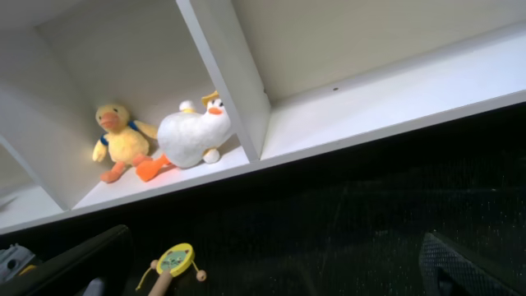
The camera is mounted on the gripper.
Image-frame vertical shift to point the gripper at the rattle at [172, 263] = down
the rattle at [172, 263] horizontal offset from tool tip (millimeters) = 116 to the left
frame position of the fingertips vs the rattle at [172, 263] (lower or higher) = higher
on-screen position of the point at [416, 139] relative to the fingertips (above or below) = above
